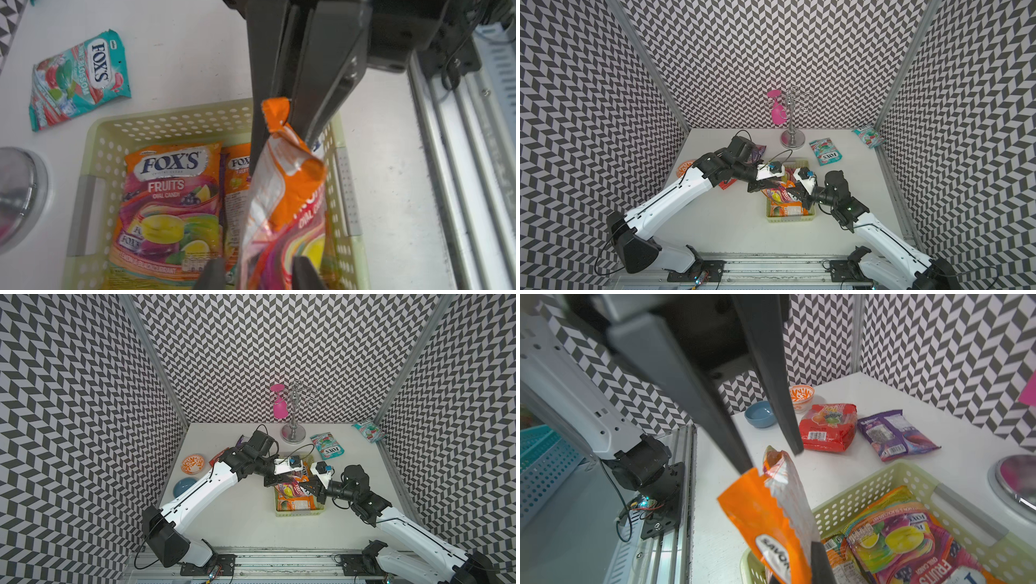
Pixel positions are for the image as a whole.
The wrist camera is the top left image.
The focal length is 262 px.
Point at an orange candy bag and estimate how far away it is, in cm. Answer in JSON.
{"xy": [278, 201], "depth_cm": 9.7}
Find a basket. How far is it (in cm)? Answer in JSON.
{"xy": [168, 213], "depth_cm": 30.7}
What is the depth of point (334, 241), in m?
0.29
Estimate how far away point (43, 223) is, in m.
0.37
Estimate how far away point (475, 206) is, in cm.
29.9
